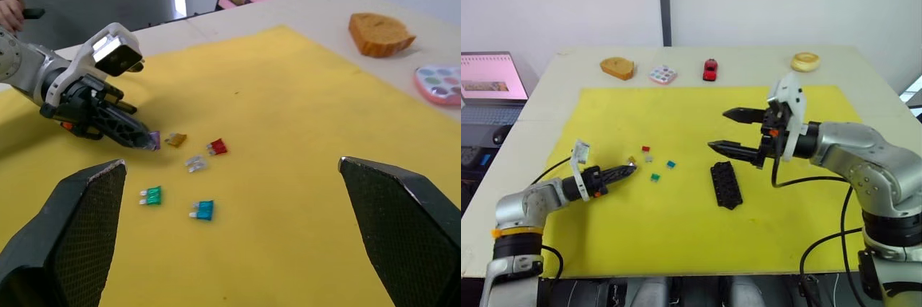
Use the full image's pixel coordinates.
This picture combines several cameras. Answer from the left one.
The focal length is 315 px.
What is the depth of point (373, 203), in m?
0.085
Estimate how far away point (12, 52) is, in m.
0.321
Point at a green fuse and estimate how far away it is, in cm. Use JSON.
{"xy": [150, 195], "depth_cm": 28.9}
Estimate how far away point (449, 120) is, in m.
0.370
